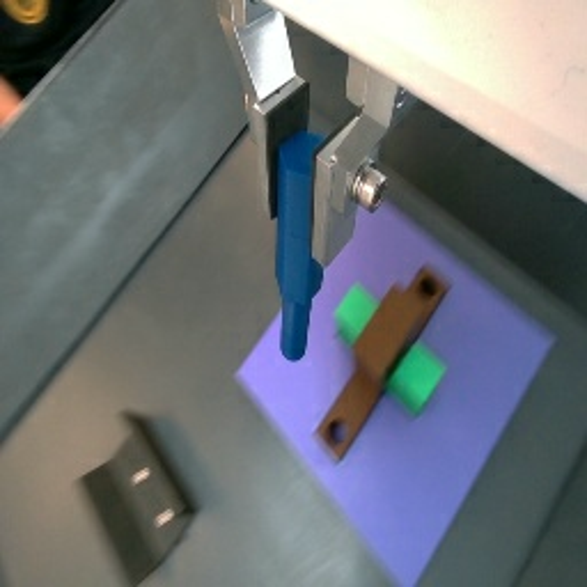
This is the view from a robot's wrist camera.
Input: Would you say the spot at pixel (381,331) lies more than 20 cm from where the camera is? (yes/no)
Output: Yes.
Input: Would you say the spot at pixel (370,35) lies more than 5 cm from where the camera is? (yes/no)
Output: Yes.
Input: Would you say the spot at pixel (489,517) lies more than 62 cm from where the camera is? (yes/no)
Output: No.
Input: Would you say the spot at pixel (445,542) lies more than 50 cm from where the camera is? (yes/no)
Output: No.
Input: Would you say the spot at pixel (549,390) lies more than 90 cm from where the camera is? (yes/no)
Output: No.
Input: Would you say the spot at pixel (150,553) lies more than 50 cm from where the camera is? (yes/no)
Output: No.
